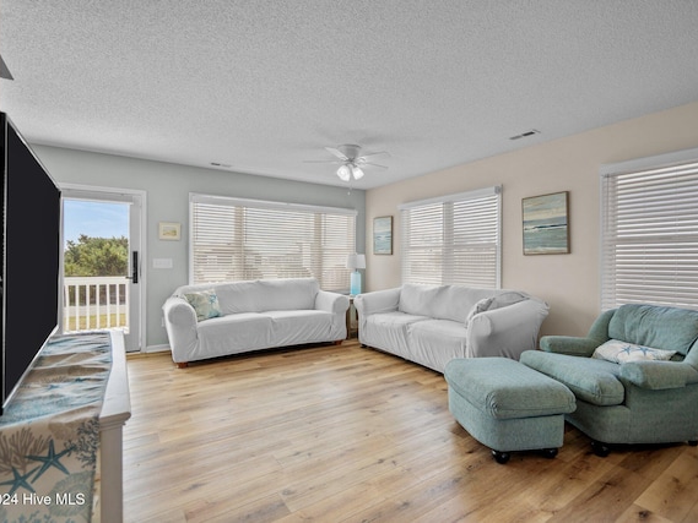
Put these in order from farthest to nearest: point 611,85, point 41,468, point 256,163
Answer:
1. point 256,163
2. point 611,85
3. point 41,468

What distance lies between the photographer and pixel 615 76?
2400 mm

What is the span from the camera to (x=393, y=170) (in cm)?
509

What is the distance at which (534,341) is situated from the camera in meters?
3.61

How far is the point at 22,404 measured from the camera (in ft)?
3.83

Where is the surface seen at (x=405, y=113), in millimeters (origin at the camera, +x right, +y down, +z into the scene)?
(491, -1278, 3088)

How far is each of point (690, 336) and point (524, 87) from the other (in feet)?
6.78

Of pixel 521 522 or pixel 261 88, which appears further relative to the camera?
pixel 261 88

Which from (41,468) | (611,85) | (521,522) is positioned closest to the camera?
(41,468)

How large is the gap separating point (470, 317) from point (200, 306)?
3133 millimetres

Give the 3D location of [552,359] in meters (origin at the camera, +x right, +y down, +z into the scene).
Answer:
(1.46, 0.70, 2.51)

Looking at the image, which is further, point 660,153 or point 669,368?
point 660,153

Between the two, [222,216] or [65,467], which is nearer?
[65,467]

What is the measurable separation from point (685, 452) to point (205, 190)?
18.0 feet

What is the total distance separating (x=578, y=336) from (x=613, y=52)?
2524 mm

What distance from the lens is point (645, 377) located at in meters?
2.04

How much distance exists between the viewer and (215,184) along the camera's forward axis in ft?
17.0

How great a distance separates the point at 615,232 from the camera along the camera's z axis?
10.7 ft

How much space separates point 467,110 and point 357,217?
3586 millimetres

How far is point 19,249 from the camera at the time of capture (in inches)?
49.2

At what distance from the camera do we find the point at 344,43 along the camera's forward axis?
2.12 metres

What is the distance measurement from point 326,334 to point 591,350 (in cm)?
315

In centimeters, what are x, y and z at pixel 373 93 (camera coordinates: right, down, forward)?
(19, -127, 272)
